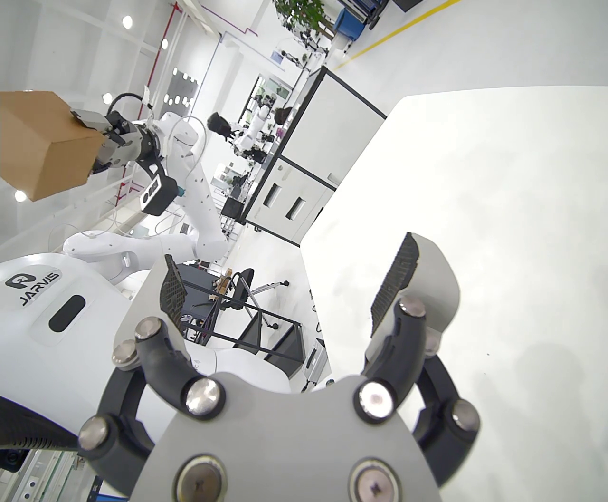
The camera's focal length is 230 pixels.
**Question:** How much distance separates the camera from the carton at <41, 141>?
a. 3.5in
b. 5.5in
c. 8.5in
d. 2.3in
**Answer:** c

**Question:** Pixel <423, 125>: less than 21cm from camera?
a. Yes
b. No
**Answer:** b

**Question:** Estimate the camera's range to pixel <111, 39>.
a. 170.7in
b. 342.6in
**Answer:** a

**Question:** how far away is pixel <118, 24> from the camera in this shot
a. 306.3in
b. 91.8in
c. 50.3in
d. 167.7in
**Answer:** d

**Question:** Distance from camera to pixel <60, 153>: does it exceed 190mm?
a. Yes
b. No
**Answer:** a

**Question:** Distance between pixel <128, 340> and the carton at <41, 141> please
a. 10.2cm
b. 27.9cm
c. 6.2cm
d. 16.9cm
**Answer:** b

